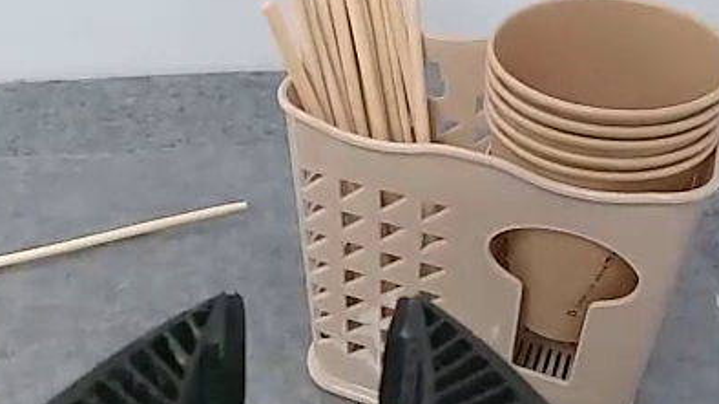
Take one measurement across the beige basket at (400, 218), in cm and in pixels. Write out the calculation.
Physical size ≈ 13.5 cm
Opposite edges: (293, 181), (668, 298)
Size in pixels = √((668 - 293)² + (298 - 181)²) = 393 px
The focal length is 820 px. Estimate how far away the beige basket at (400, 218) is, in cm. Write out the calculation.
Depth = focal length · physical size / size in pixels = 820 · 13.5 / 393 = 28.2 cm
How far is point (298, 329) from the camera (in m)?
0.408
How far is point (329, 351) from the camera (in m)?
0.366
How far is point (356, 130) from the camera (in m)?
0.321
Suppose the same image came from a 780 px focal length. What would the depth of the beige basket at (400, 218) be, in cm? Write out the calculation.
Depth = focal length · physical size / size in pixels = 780 · 13.5 / 393 = 26.8 cm
